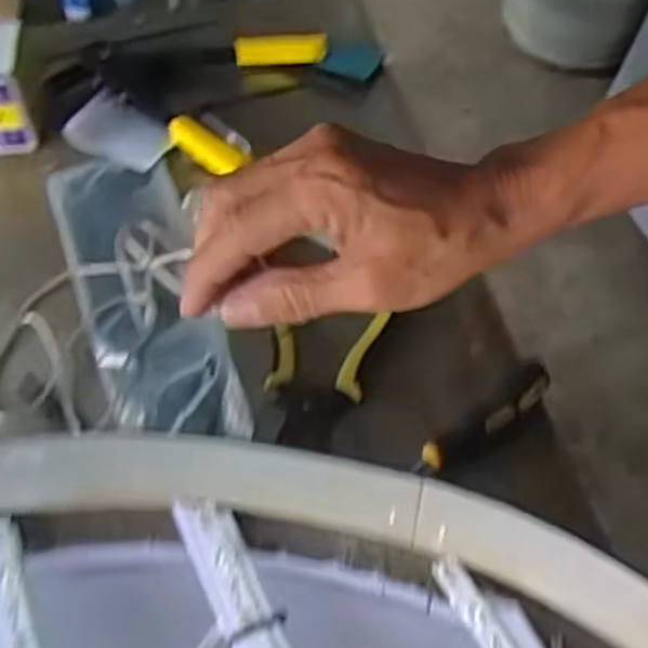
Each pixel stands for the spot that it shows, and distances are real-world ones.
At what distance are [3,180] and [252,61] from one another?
25.9 cm

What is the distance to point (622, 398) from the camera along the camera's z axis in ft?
5.022

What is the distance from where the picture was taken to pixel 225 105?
851 millimetres

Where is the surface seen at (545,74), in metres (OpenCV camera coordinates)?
(0.552, -0.623, 2.088)

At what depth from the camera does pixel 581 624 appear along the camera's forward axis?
443mm

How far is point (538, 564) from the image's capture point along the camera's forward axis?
0.428 meters

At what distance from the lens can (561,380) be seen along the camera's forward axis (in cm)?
156.1

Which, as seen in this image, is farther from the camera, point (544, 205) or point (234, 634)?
point (234, 634)

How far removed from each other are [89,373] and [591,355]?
3.802 feet

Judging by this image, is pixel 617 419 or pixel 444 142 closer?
pixel 617 419

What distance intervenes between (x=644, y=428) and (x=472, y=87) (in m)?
1.001

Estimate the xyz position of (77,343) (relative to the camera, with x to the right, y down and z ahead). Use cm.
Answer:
(-18.6, 1.4, 66.2)

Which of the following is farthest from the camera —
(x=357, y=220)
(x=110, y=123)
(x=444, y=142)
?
(x=444, y=142)

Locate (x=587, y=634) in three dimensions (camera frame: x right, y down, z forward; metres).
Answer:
(0.138, 0.162, 0.442)

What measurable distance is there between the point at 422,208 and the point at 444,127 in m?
1.833

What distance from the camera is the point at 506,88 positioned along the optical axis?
210.1 centimetres

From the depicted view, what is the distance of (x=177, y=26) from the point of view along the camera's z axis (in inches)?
35.75

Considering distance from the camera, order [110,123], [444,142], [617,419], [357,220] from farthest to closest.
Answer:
[444,142] > [617,419] > [110,123] > [357,220]

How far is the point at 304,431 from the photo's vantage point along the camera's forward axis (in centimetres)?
62.0

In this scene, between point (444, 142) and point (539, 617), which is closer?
point (539, 617)

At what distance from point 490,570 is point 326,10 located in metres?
0.690

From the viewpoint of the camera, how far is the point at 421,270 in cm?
34.6

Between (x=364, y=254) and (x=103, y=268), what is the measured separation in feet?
1.312
